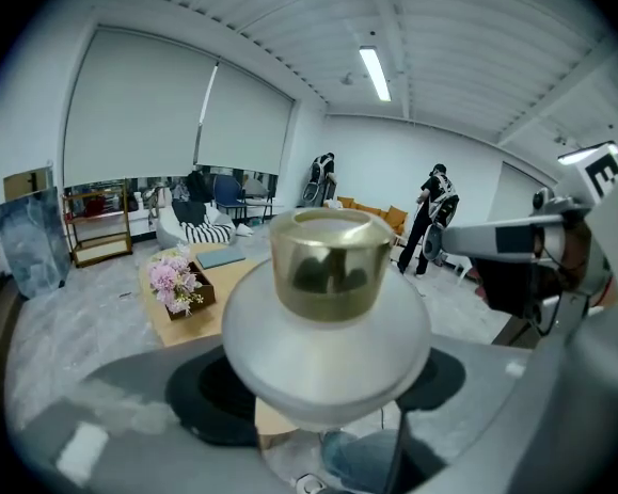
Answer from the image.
[request] how far is it the gold lid at <328, 258> to the spot at pixel <170, 217>
(in centimeters)
[reply] 213.5
[request] Which is nearest the camera out of the spot at pixel <418, 115> and the gold lid at <328, 258>?
[reply] gold lid at <328, 258>
[request] How long would a straight line from the spot at pixel <298, 281> to the spot at pixel <287, 312> be? (in centimeters)
[reply] 1.8
[request] Depth estimate for the spot at pixel <170, 217>, please. (in centimeters)
[reply] 148.2
[request] What's the camera's distance to the spot at pixel <184, 263>? (in centimeters)
[reply] 35.7
[request] Let me know the depth of the spot at pixel <287, 312>. (in centimeters)
[reply] 7.4
